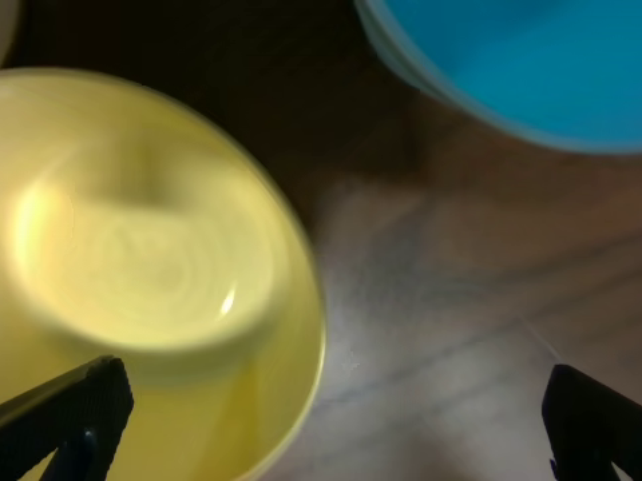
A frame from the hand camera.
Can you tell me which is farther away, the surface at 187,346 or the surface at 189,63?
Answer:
surface at 187,346
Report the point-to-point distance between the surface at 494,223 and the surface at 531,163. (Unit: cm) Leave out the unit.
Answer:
2.2
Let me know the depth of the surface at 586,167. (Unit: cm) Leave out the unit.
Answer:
13.5
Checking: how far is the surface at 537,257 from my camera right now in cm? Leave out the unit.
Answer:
14.4
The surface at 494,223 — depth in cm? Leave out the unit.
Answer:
14.1
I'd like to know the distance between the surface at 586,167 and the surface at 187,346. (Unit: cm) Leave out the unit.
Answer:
14.7
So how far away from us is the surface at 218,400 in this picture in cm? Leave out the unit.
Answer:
14.9
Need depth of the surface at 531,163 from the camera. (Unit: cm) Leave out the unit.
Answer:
13.5
